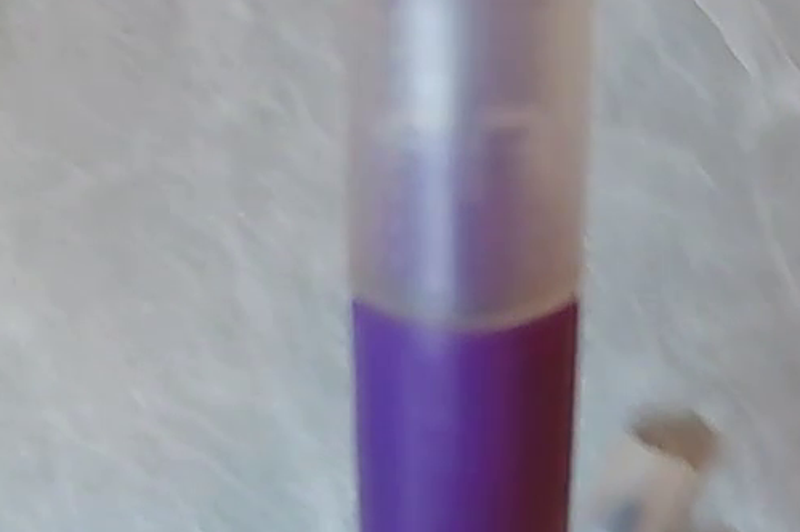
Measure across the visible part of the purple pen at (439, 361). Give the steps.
Actual span ≈ 1.3 cm
Edges: (357, 361), (575, 363)
Span in pixels = √((575 − 357)² + (363 − 361)²) = 218 px
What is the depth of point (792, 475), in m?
0.18
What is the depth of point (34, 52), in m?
0.27
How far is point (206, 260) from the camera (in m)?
0.23
